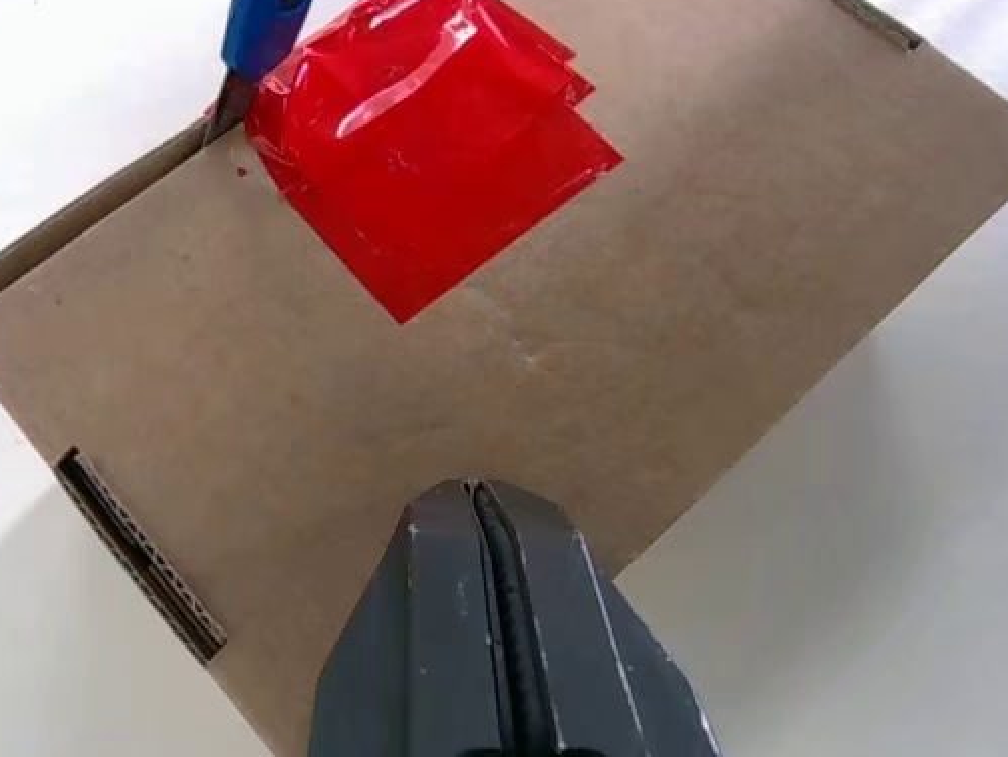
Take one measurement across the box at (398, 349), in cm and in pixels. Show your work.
Actual size: about 14.1 cm
Opposite edges: (112, 547), (883, 15)
Apparent size = sqrt((883 - 112)^2 + (547 - 15)^2) = 937 px
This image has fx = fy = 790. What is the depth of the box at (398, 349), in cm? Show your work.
Depth = focal length * actual size / apparent size = 790 * 14.1 / 937 = 11.9 cm
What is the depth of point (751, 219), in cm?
11.5
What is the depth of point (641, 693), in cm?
6.1
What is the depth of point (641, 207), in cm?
11.6
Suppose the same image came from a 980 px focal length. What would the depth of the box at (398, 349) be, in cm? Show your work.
Depth = focal length * actual size / apparent size = 980 * 14.1 / 937 = 14.7 cm
